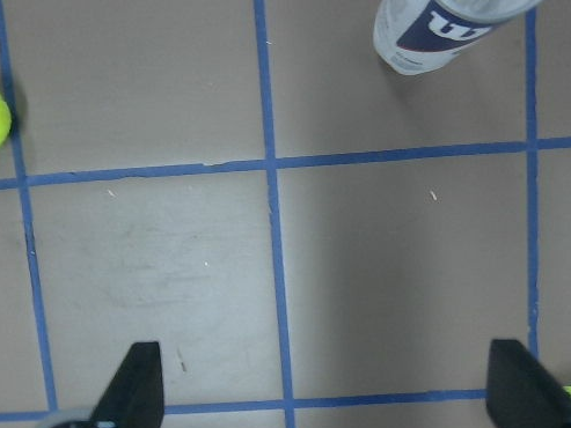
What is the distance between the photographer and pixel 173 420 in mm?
543

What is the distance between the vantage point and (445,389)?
53.0cm

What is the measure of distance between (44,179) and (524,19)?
46.5 cm

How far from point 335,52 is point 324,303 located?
235 millimetres

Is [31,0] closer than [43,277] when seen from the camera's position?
Yes

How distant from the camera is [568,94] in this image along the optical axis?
490 millimetres

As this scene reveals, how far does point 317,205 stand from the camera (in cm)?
51.0

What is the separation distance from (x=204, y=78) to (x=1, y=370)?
1.168ft

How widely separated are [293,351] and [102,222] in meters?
0.223

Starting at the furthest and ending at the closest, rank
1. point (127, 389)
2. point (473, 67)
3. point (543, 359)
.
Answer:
point (543, 359) → point (473, 67) → point (127, 389)

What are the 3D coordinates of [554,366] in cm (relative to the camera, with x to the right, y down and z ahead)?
(26.0, 14.8, 52.3)

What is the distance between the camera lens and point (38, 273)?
20.79 inches

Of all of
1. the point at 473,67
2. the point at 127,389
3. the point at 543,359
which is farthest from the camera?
the point at 543,359

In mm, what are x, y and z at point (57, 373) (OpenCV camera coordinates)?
(-229, 160, 541)

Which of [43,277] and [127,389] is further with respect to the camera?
[43,277]

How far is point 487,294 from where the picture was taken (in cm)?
51.6

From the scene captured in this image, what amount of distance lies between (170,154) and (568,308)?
404 millimetres

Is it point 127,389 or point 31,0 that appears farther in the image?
point 31,0

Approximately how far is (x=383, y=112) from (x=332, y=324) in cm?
20.7

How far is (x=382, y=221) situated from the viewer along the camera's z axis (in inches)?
20.10

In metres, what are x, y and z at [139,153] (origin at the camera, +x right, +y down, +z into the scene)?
(-0.137, -0.057, 0.510)

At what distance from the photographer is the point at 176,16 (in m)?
0.493

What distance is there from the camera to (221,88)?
50.0 centimetres
